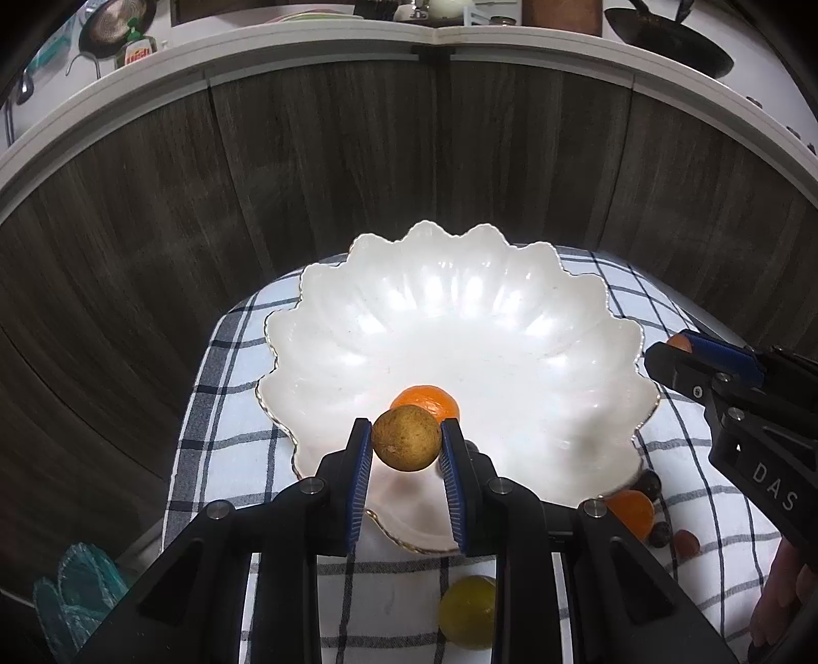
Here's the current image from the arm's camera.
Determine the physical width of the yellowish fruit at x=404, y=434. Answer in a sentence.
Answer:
My estimate is 1.0 inches.
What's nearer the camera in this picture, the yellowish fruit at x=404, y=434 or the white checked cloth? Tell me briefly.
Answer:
Closer: the yellowish fruit
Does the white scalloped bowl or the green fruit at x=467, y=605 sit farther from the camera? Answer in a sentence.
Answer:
The white scalloped bowl lies farther out.
